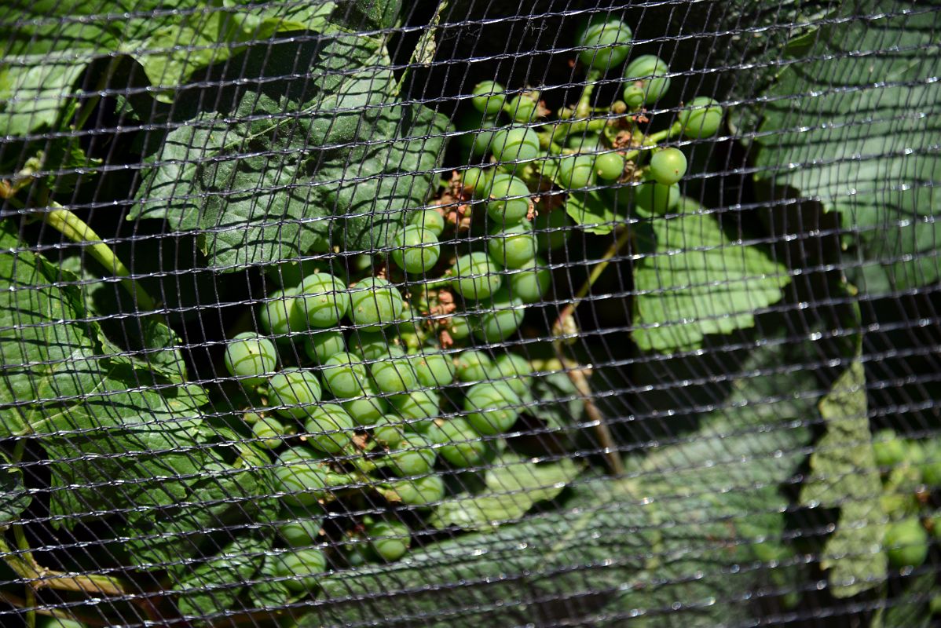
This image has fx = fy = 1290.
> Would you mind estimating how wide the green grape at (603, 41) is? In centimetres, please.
1.2
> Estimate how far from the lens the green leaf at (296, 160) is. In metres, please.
0.284
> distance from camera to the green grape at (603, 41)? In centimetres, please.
29.1
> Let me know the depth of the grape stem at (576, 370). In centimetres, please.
30.2
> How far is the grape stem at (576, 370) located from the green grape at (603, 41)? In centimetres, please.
7.5
